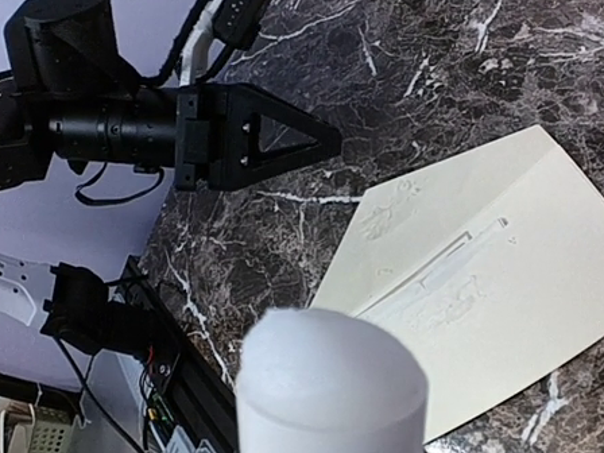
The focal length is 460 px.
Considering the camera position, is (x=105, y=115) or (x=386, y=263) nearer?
(x=105, y=115)

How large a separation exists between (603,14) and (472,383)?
0.251 meters

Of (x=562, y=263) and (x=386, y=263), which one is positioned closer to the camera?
(x=562, y=263)

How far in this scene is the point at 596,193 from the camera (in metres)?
0.217

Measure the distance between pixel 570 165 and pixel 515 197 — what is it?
4.0 centimetres

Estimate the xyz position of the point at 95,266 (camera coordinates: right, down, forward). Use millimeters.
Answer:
(-342, 69, 713)

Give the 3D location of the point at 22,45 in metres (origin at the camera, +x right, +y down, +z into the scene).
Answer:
(-0.176, -0.109, 0.237)

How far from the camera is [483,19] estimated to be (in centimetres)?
32.1

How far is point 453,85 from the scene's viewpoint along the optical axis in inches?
12.79

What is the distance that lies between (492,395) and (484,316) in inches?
1.84

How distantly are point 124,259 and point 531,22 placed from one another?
678 mm

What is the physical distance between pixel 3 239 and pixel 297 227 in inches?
19.90

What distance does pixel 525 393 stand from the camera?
0.214m

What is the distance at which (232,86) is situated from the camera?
27.2cm

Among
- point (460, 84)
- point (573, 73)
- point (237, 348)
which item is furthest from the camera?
point (237, 348)

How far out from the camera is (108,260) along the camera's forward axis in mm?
722

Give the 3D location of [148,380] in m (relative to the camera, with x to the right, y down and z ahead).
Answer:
(-0.186, 0.188, 0.522)

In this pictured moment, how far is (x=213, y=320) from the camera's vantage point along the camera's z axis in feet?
1.548

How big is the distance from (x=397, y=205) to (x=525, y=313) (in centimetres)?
13.1

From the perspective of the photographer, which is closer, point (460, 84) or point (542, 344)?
point (542, 344)

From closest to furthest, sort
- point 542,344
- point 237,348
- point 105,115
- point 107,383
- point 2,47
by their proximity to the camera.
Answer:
point 542,344, point 105,115, point 237,348, point 2,47, point 107,383

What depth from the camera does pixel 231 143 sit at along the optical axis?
284mm

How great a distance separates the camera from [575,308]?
20.8cm
